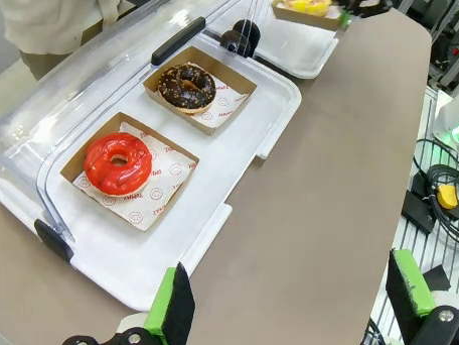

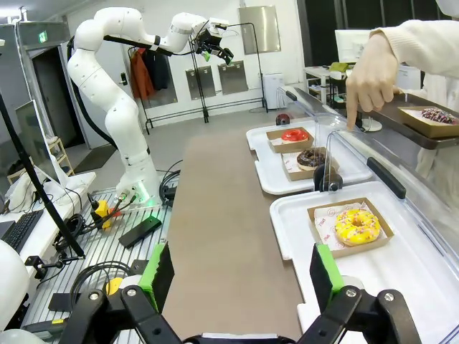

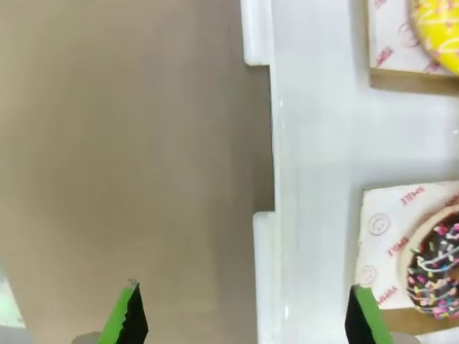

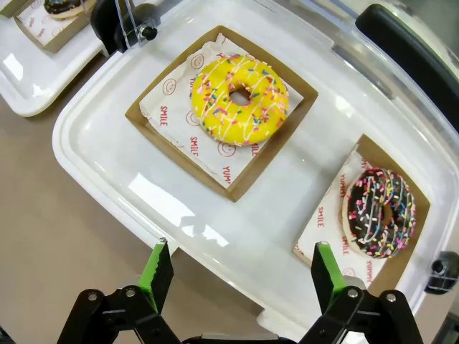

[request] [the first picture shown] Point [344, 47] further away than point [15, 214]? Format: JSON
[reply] {"result": true}
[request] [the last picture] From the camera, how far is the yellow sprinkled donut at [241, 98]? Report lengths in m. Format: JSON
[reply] {"result_m": 0.252}
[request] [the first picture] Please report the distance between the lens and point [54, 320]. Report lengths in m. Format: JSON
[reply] {"result_m": 0.381}
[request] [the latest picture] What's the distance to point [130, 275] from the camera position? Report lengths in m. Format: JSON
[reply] {"result_m": 0.234}
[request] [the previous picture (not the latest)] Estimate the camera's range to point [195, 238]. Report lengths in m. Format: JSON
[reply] {"result_m": 0.289}
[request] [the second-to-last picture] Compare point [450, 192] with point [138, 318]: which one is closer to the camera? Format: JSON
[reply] {"result": "point [138, 318]"}
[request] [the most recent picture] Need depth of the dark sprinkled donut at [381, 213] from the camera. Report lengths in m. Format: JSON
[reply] {"result_m": 0.229}
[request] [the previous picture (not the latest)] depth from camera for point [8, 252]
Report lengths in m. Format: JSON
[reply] {"result_m": 0.302}
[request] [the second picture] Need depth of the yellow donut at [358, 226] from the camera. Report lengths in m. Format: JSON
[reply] {"result_m": 0.451}
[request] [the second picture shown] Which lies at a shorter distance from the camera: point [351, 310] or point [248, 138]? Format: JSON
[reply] {"result": "point [351, 310]"}
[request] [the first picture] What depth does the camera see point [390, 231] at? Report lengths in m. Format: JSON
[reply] {"result_m": 0.546}
